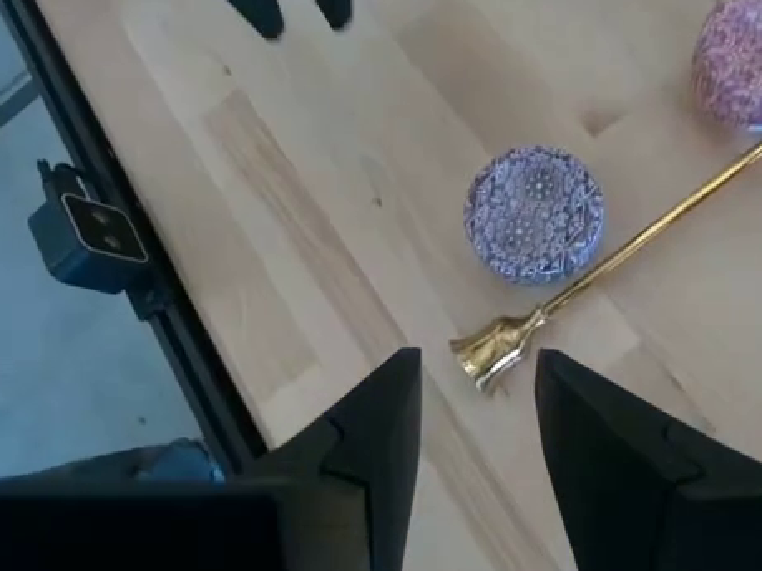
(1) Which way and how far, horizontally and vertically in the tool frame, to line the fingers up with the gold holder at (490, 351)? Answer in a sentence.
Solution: The in-plane displacement from the gripper axis to the gold holder at (490, 351) amounts to 1.5 centimeters to the right and 6.0 centimeters down.
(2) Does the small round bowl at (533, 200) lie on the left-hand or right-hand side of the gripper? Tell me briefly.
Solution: Right, no doubt.
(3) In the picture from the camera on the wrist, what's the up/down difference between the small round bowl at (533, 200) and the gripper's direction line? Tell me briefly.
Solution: Target offset 0.5 centimeters up.
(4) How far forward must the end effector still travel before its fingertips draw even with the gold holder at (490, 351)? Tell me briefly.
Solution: Looks like 12.3 centimeters.
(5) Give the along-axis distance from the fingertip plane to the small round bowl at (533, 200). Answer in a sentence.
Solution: The small round bowl at (533, 200) is 14.5 centimeters ahead.
